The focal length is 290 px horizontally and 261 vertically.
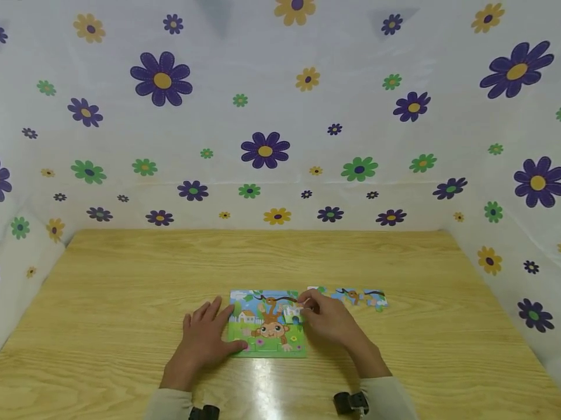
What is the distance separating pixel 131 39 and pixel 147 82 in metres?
0.068

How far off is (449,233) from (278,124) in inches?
21.42

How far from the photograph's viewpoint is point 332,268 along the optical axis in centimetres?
69.1

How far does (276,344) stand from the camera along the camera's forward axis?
548 mm

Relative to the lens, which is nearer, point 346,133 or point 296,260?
point 346,133

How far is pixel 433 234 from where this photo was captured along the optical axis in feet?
2.566

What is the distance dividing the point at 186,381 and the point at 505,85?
0.736 m

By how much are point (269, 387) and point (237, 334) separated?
4.41 inches

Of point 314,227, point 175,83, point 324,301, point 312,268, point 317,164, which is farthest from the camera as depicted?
point 314,227

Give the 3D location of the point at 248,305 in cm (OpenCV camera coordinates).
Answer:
(-6.8, 22.4, 60.3)

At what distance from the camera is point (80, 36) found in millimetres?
395

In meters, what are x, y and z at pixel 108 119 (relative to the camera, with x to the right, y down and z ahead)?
(-0.314, -0.184, 0.492)

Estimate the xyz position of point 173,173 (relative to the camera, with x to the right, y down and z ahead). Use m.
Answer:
(-0.237, -0.091, 0.612)

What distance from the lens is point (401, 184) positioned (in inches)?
26.87

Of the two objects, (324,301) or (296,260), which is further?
(296,260)

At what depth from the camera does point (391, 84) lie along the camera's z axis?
0.512 meters

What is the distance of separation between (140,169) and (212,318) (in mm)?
374

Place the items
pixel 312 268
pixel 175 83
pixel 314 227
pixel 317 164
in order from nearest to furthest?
pixel 175 83, pixel 317 164, pixel 312 268, pixel 314 227

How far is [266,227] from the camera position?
0.764m

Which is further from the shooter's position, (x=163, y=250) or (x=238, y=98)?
(x=163, y=250)

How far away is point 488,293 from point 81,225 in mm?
974

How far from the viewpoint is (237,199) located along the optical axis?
686 mm

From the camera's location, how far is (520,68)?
0.511 meters
